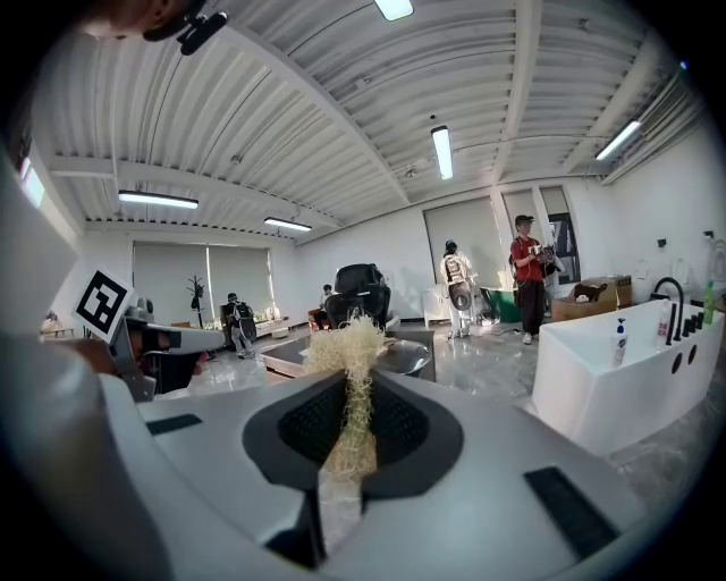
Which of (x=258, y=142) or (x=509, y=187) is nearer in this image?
(x=258, y=142)

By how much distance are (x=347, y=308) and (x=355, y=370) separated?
106.8 cm

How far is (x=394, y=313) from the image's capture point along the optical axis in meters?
3.49

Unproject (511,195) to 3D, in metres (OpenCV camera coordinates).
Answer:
(3.148, -1.914, 2.670)

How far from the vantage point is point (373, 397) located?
8.9 centimetres

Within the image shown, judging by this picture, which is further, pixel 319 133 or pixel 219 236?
pixel 219 236

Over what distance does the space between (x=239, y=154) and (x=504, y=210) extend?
4642 mm

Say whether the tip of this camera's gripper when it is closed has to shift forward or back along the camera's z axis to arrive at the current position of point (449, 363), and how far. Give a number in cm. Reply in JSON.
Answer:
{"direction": "forward", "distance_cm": 163.2}

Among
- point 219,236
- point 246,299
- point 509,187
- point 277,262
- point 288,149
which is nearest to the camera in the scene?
point 288,149

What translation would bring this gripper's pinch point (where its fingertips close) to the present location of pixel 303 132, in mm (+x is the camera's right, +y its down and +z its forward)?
(-658, -1815, 1396)

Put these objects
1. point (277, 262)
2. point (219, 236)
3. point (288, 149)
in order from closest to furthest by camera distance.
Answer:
1. point (288, 149)
2. point (219, 236)
3. point (277, 262)

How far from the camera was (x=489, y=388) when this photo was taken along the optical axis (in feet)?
3.72

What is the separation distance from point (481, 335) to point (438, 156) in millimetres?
2627

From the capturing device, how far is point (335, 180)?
8.640ft

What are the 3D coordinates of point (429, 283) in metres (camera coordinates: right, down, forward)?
(1.494, -0.072, 3.627)

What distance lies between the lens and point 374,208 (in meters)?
3.91

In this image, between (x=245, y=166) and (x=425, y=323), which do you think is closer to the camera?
(x=245, y=166)

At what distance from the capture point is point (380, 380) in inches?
3.29

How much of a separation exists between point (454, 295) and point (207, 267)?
502.8cm

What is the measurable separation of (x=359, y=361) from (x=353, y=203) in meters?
3.97

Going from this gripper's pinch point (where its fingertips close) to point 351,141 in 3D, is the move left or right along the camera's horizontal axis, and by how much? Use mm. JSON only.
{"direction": "left", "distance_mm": 129}

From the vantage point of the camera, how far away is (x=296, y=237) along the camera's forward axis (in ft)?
16.74

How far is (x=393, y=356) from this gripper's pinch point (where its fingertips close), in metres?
0.55

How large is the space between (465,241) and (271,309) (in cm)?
522.6

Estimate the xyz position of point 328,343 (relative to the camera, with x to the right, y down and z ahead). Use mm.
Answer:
(-24, 41, 118)

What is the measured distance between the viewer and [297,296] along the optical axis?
5.04 metres

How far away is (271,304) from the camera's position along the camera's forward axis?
14.902 ft
